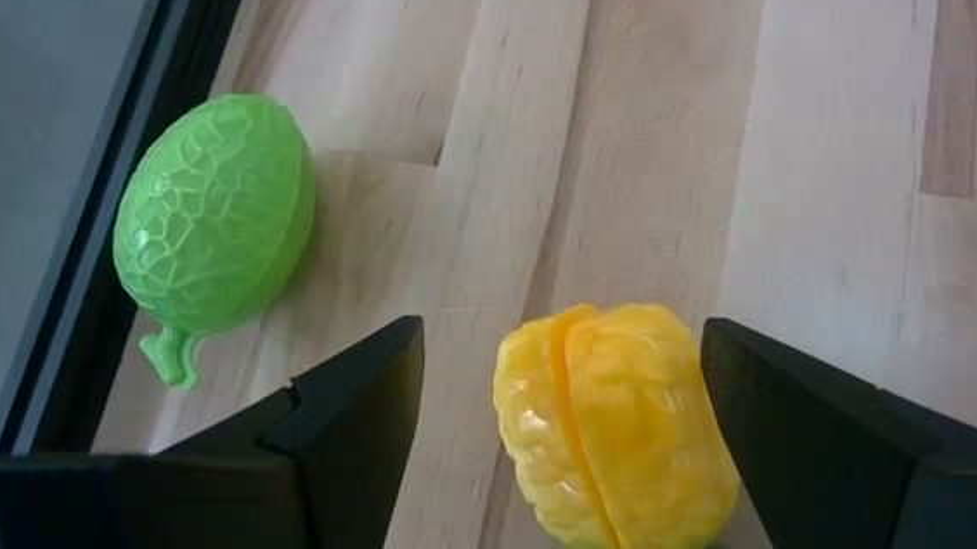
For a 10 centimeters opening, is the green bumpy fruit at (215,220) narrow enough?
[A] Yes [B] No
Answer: A
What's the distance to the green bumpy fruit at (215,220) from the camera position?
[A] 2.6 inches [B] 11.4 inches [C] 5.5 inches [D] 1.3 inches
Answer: C
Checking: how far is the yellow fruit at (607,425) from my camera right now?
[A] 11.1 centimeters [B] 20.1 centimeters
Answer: A
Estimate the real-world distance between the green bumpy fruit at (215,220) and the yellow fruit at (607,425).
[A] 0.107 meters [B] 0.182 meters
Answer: A
